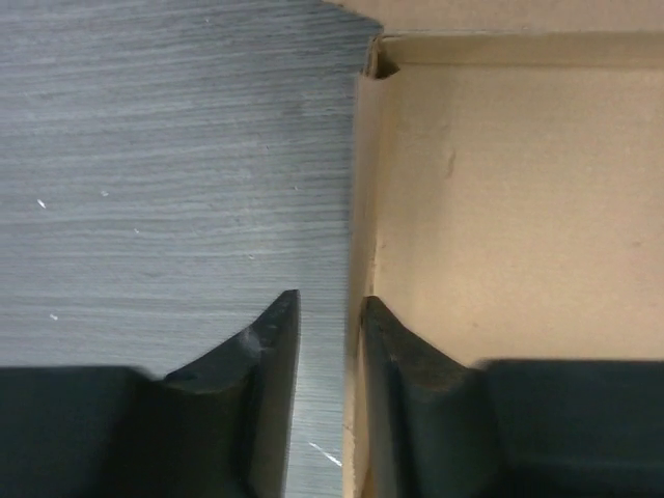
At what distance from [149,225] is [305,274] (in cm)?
7.9

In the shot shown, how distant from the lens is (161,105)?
16.7 centimetres

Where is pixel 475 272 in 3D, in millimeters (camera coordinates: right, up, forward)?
(63, -9, 180)

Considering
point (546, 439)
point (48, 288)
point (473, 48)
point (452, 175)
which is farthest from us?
point (48, 288)

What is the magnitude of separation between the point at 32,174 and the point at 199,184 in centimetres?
8.4

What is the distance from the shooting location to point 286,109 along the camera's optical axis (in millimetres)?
161

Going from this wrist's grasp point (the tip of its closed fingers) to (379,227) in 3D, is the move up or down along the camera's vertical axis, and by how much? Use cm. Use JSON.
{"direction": "up", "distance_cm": 2.7}

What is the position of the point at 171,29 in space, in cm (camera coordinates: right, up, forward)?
(-6.1, 8.4, 15.3)

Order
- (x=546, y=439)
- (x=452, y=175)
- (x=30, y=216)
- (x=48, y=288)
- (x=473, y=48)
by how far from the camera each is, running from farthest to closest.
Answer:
(x=48, y=288)
(x=30, y=216)
(x=452, y=175)
(x=473, y=48)
(x=546, y=439)

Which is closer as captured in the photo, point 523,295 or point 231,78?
point 231,78

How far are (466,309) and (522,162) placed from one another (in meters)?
0.070

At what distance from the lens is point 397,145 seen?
0.161 metres

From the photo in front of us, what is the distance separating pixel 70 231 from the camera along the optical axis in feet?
0.668

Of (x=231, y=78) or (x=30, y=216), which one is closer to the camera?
(x=231, y=78)

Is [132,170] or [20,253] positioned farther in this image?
[20,253]

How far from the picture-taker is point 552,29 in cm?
13.4

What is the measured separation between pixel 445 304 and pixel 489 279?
0.075ft

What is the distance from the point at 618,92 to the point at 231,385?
0.159 metres

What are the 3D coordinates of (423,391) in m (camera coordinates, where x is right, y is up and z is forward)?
(0.016, -0.025, 0.072)

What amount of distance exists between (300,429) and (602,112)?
22.4 cm

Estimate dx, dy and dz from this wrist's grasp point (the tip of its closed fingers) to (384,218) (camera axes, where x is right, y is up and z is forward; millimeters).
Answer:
(24, 31, 26)

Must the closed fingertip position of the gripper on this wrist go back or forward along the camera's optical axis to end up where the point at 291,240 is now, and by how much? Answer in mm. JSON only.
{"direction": "forward", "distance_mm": 39}

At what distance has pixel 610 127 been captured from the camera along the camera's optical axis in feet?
0.483

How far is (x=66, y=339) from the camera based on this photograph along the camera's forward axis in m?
0.241

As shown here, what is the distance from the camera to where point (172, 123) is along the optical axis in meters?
0.170

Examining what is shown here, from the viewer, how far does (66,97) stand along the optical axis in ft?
0.560

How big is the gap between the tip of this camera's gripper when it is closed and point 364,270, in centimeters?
3.4
